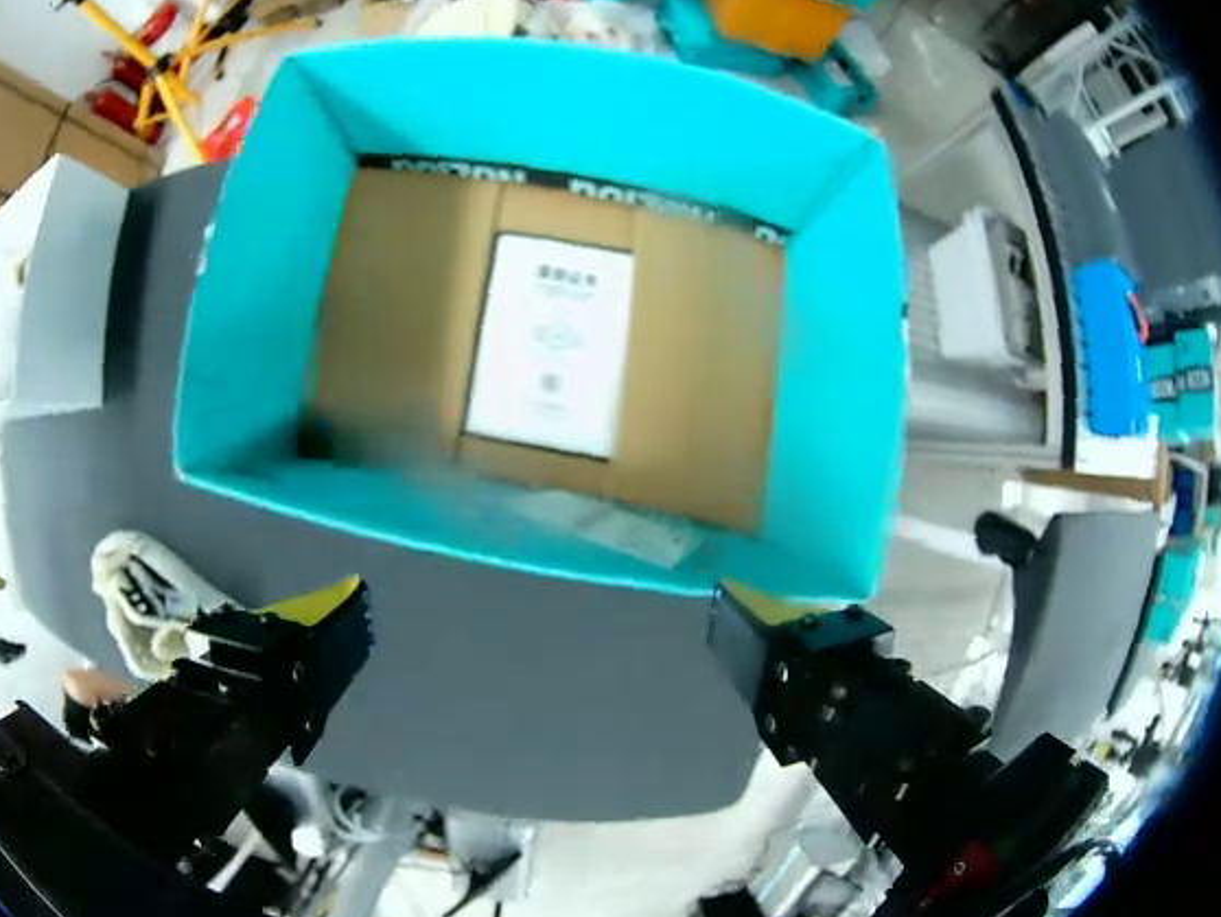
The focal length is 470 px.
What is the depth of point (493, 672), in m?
0.36
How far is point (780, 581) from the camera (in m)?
0.22
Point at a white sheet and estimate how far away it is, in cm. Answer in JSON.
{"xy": [554, 349], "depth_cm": 35.0}
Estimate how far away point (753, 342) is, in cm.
34.5
